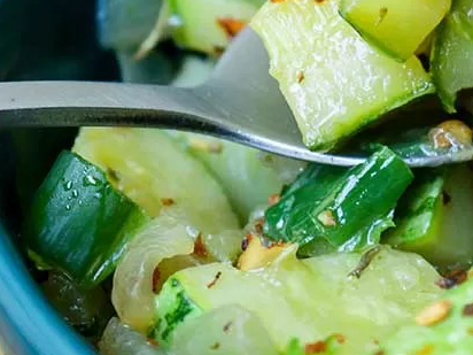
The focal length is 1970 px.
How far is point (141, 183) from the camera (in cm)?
25.8
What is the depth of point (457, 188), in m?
0.249
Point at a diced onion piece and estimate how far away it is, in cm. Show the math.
Location: (148, 268)
Opposite edges: (122, 319), (176, 215)
Span in the image = √((176 − 122)² + (319 − 215)²) = 117 px
True span ≈ 1.5 cm
Depth = focal length × true span / span in the image = 1970 × 1.5 / 117 = 25.3 cm
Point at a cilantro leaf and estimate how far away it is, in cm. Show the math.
Location: (340, 202)
Opposite edges: (264, 230), (411, 176)
Span in the image = √((411 − 264)² + (230 − 176)²) = 157 px
True span ≈ 1.9 cm
Depth = focal length × true span / span in the image = 1970 × 1.9 / 157 = 23.8 cm
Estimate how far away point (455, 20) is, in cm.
24.2
